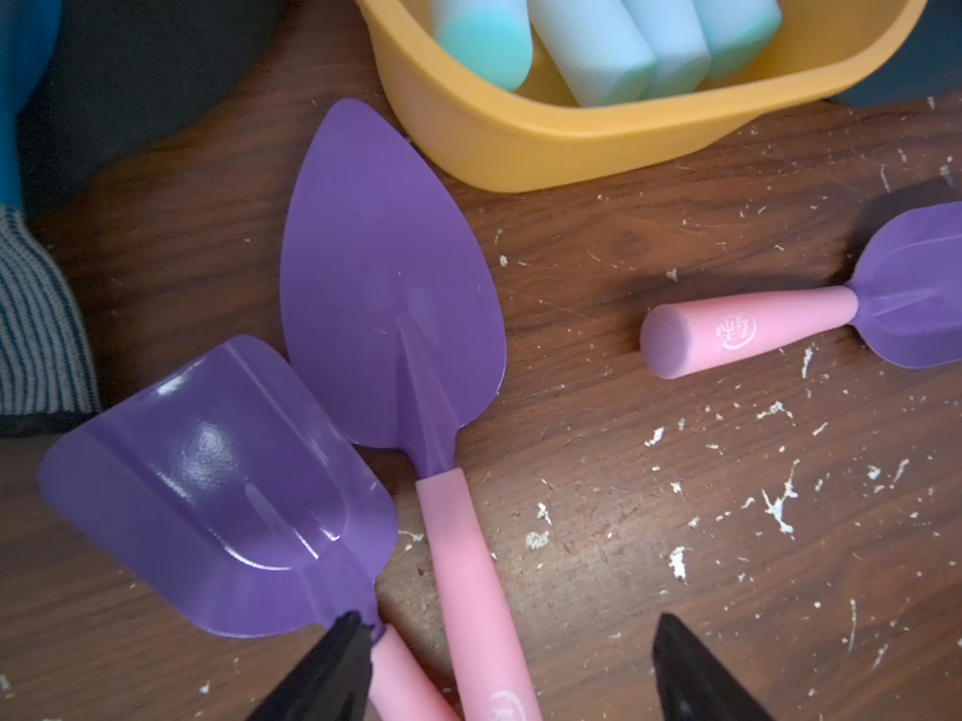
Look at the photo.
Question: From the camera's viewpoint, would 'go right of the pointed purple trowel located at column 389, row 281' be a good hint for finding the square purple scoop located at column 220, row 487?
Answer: No

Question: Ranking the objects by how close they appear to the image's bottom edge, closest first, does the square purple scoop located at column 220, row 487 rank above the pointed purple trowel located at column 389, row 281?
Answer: Yes

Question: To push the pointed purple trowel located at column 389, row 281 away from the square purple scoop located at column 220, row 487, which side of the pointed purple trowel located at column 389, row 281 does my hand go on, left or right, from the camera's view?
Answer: Left

